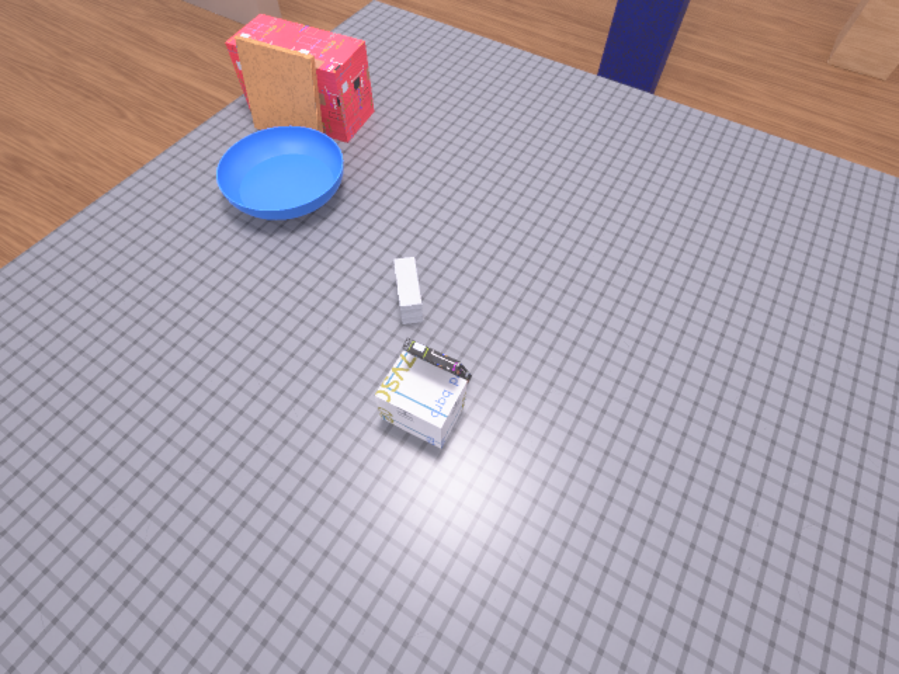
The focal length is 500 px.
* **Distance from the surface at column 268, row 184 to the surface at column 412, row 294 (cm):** 21.9
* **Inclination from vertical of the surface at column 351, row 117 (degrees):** 0
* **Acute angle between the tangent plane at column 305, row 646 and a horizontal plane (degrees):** 0
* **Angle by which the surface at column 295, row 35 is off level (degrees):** 0
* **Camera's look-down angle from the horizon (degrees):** 59
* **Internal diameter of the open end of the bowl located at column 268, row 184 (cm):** 12.1
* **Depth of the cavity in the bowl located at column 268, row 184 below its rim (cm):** 2.4
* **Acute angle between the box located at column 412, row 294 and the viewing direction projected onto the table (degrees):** 10
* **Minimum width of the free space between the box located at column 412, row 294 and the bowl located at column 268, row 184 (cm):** 10.4
